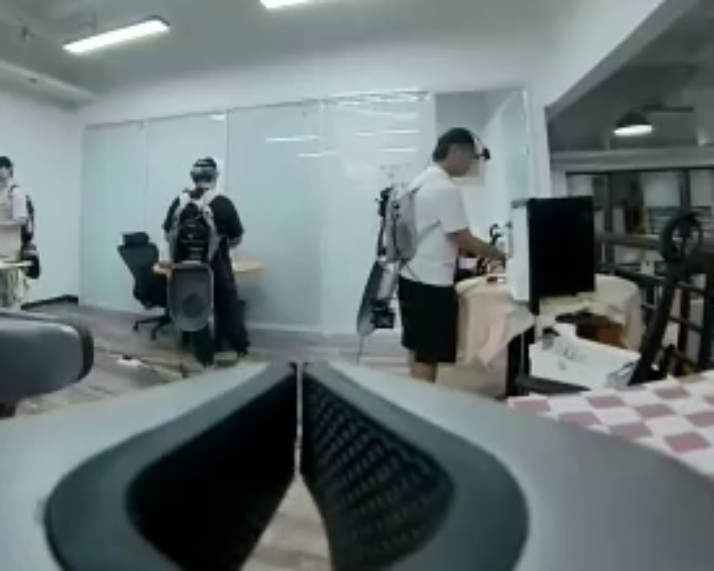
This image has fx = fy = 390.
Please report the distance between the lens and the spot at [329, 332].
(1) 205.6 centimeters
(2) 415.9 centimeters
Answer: (2) 415.9 centimeters
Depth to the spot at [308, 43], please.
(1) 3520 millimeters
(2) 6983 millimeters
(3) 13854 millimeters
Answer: (1) 3520 millimeters
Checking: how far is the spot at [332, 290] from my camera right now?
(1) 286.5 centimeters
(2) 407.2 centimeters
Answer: (2) 407.2 centimeters
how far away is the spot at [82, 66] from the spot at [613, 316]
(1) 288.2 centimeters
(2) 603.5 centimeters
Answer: (2) 603.5 centimeters
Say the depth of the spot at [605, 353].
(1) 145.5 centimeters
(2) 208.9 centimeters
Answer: (1) 145.5 centimeters
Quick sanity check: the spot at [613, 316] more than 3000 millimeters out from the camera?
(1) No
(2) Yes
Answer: (1) No
